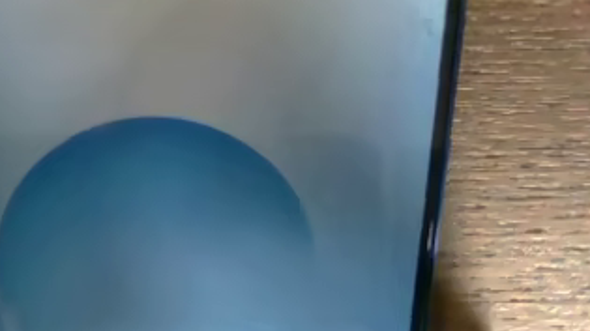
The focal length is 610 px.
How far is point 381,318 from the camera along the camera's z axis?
0.286 ft

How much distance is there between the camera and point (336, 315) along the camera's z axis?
0.281 feet

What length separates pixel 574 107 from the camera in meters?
0.095

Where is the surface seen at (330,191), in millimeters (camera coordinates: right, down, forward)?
(4, 3, 80)

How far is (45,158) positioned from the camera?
7.3 cm

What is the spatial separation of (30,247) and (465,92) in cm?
6.4

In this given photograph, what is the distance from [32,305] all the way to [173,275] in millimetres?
20

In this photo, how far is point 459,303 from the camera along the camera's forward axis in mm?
101

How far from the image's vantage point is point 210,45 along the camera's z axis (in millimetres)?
72

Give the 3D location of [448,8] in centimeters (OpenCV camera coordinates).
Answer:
(1.8, -1.9, 7.6)

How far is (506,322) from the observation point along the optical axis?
0.339 feet

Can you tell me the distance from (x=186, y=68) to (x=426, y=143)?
0.105ft

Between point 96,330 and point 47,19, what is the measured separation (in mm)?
42

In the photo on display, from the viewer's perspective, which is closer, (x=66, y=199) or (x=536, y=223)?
(x=66, y=199)

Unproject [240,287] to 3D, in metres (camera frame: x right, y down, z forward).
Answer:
(-0.007, 0.016, 0.082)

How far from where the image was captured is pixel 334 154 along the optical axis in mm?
79

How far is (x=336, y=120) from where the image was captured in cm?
7.7

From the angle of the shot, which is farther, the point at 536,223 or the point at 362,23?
the point at 536,223

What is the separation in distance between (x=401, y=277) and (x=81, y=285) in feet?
0.143

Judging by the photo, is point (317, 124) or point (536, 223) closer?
point (317, 124)
